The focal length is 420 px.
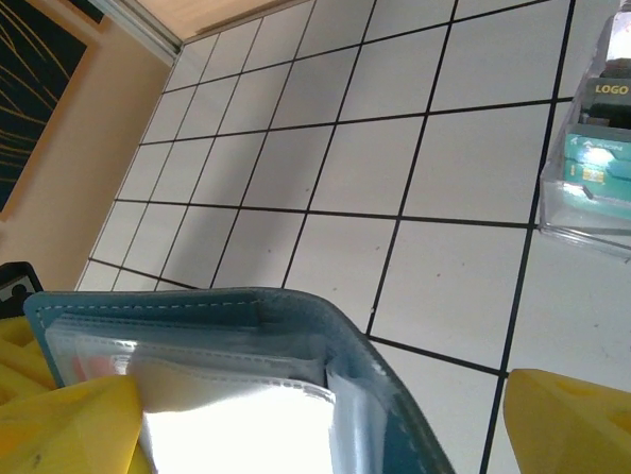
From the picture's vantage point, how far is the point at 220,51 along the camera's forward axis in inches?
25.33

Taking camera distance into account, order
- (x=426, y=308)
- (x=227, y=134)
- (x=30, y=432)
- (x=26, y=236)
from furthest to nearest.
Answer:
(x=26, y=236)
(x=227, y=134)
(x=426, y=308)
(x=30, y=432)

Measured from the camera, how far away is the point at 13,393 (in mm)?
108

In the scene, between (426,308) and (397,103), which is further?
(397,103)

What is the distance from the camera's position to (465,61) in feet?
1.207

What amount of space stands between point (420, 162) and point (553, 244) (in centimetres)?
12.7

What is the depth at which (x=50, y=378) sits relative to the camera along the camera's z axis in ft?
0.375

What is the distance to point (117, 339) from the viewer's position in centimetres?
9.0

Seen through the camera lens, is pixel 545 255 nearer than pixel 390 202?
Yes

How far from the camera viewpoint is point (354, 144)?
408mm

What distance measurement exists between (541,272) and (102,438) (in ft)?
0.880

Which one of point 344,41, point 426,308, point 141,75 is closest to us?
point 426,308

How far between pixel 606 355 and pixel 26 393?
0.894 ft

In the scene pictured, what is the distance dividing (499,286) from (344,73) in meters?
0.287

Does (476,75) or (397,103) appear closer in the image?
(476,75)

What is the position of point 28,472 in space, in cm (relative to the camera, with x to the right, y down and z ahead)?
(-4.1, 3.4, 5.9)

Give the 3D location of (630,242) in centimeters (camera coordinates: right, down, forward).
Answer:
(18.5, 0.3, 24.6)

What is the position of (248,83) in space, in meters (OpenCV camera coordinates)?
(-0.091, -0.206, 0.562)

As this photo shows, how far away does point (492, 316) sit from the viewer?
278 mm

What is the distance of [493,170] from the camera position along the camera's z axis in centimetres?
31.6

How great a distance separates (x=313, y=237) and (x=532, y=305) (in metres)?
0.193

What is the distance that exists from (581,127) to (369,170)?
7.07 inches

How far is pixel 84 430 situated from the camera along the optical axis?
73 millimetres
